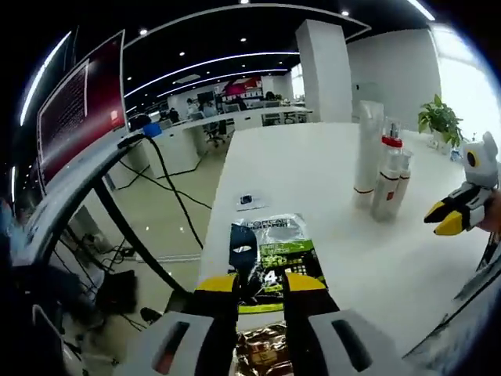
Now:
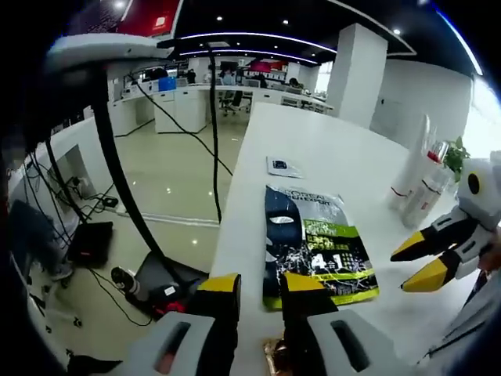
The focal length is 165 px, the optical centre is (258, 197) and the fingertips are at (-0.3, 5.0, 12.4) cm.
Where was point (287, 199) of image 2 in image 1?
[248, 230]
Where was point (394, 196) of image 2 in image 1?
[359, 195]
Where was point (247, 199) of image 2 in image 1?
[219, 237]
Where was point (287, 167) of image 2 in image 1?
[252, 200]
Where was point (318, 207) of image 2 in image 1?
[275, 231]
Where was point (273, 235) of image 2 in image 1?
[235, 262]
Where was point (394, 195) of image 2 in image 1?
[358, 194]
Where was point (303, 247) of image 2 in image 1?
[259, 267]
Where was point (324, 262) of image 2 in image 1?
[275, 276]
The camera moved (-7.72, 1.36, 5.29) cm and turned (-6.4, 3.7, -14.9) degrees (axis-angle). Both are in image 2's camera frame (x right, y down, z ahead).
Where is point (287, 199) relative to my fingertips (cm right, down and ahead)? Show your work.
Match in image 1: (248, 230)
Lens distortion: small
Corrected for the turn = (248, 230) rotated by (6.4, -3.7, 14.9) degrees = (232, 207)
Parallax in x = 232 - 287 = -55 px
Pixels from centre = 232 - 258 = -26 px
Depth = (focal length * move right - pixels from centre * move ahead) / parallax = (165 * (-7.72) - (-26) * 5.29) / (-55) = (-1273.8 - (-137.54)) / (-55) = -1136.26 / (-55) = 20.7 cm
Right of the camera = (x - centre x) * depth / focal length = (287 - 258) * 20.7 / 165 = 3.6 cm
Down from the camera = (y - centre y) * depth / focal length = (199 - 197) * 20.7 / 165 = 0.3 cm
From the fingertips = (right, down, depth) - fingertips = (3.6, 0.3, 20.7) - (-0.3, 5.0, 12.4) = (3.9, -4.7, 8.3) cm
Between the fingers? no
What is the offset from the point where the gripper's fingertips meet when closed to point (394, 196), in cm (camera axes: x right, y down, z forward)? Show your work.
Match in image 1: (359, 195)
Lens distortion: too large to triangulate
Depth by eye ~ 21.6 cm
Right of the camera ~ 24.0 cm
Down from the camera ~ -0.3 cm
From the fingertips = (right, down, depth) - fingertips = (24.0, -0.3, 21.6) - (-0.3, 5.0, 12.4) = (24.3, -5.3, 9.2) cm
Between the fingers? no
